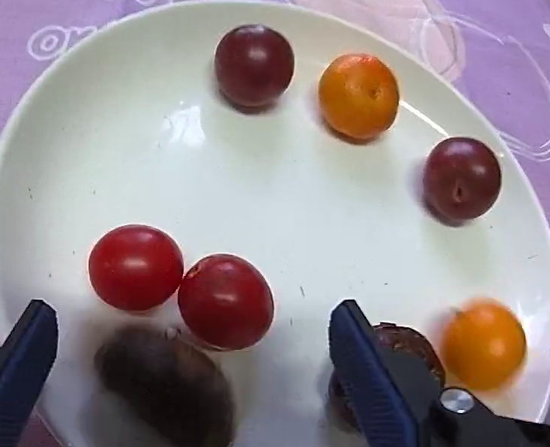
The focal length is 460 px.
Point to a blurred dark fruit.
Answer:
(165,400)

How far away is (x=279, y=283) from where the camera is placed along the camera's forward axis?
18.3 centimetres

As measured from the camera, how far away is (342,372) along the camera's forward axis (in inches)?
4.36

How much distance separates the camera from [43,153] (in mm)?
157

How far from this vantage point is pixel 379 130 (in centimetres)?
22.5

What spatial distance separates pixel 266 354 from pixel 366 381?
75 millimetres

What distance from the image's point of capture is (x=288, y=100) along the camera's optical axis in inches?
9.25

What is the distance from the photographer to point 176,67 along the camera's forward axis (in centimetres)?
21.0

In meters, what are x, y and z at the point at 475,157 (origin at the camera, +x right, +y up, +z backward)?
(0.098, 0.029, -0.206)

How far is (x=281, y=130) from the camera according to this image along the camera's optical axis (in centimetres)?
22.5

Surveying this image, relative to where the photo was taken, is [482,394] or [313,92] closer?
[482,394]

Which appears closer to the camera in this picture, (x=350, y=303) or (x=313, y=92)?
(x=350, y=303)

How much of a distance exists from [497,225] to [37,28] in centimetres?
27.5

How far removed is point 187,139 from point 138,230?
0.074 metres

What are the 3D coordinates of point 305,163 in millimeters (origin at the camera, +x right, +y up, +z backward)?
(15, 28, -219)

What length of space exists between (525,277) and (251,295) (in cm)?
15.1

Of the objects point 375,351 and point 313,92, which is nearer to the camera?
point 375,351

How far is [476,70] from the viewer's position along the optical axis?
314mm
